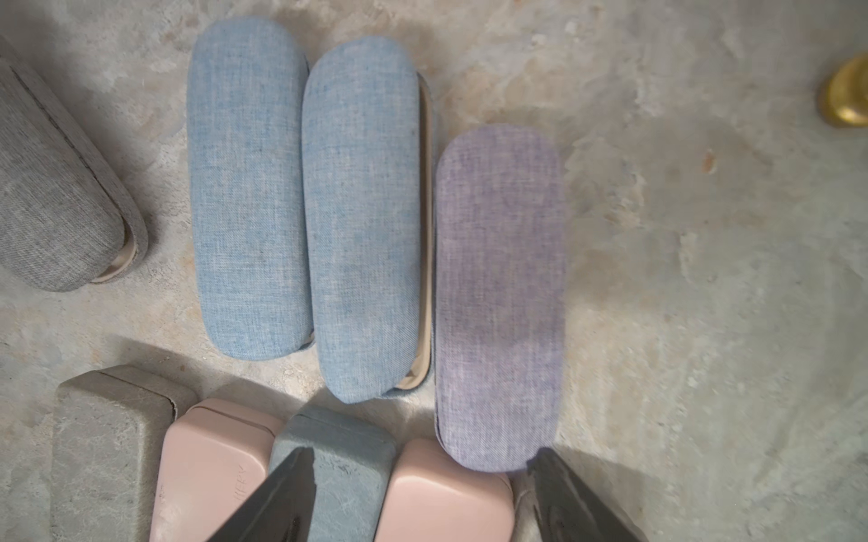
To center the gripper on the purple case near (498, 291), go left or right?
Going by the photo, right.
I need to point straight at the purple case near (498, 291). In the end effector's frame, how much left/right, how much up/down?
It's 1.3 in to the right and 0.9 in up.
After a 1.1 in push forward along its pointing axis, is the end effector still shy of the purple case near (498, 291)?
yes
